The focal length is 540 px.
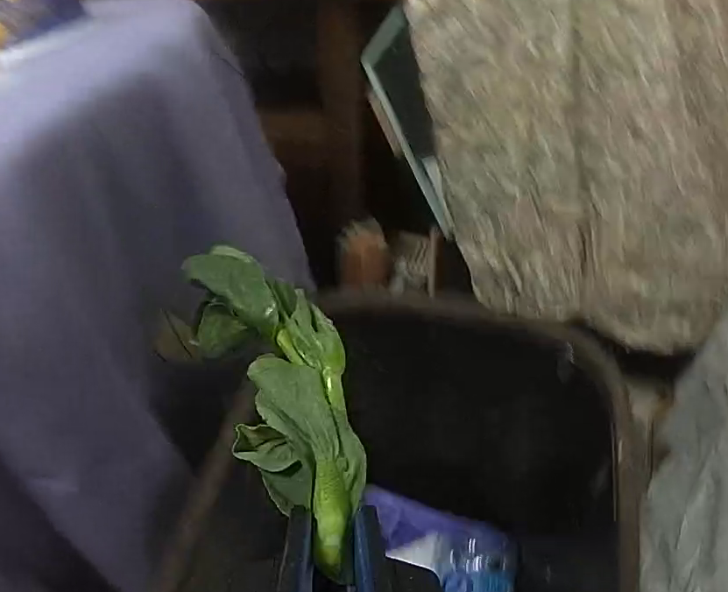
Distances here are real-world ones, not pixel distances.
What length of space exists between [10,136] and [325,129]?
0.621m

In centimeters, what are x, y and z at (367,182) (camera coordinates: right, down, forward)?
(0.6, -17.0, 79.4)

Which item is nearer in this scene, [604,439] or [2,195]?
[2,195]

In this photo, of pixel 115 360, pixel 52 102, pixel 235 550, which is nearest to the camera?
pixel 52 102

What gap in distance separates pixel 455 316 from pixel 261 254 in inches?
4.90

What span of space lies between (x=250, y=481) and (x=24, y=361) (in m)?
0.140

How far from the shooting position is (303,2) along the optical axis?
2.072 ft

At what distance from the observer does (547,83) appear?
21.36 inches

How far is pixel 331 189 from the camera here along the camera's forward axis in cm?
80.5

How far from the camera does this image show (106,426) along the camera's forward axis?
0.200 meters

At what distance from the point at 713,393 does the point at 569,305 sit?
21.4 cm

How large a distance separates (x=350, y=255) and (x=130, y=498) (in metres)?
0.658

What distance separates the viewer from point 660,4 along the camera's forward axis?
451 millimetres

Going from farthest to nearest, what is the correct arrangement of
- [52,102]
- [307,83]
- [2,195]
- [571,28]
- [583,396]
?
[307,83] → [571,28] → [583,396] → [52,102] → [2,195]

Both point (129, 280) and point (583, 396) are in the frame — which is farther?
point (583, 396)

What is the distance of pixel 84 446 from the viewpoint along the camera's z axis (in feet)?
0.624

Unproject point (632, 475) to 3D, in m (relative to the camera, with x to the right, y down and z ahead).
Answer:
(0.135, 0.083, 0.233)

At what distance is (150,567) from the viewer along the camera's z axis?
0.234m

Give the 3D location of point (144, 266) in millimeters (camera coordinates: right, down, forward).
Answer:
(-103, -16, 242)

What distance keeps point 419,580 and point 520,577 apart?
35.8 centimetres

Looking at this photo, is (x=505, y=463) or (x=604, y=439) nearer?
(x=604, y=439)

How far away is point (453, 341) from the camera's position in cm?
33.8

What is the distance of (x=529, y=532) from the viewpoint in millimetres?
375
